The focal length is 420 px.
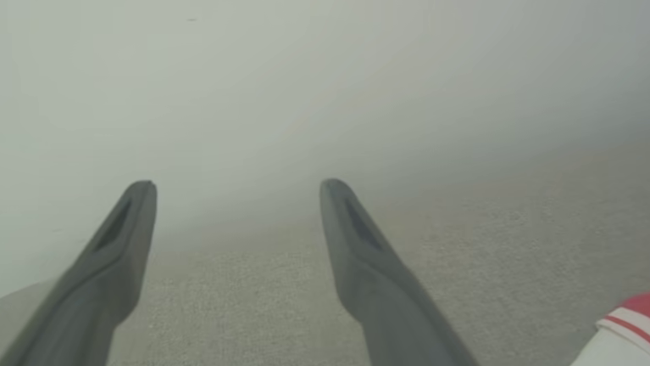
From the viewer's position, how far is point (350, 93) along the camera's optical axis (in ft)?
1.678

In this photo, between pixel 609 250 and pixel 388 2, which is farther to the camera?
pixel 388 2

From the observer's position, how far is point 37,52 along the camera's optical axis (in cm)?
40.4

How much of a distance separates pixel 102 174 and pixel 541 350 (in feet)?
1.595

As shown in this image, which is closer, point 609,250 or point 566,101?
point 609,250

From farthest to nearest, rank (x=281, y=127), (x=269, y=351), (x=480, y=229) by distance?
(x=281, y=127), (x=480, y=229), (x=269, y=351)

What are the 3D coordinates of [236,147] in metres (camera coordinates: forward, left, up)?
(0.518, 0.113, 0.046)

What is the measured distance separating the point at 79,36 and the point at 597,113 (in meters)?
0.660

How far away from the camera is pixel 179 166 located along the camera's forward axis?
0.515m

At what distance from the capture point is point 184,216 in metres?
0.559

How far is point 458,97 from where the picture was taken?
54.6 centimetres

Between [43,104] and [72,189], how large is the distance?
0.399ft

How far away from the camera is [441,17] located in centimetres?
48.7

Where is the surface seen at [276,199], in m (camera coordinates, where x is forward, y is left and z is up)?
(0.572, 0.067, -0.023)

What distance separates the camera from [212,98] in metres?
0.477

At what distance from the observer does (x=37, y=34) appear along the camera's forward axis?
1.295 feet

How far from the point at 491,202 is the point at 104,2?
420 mm
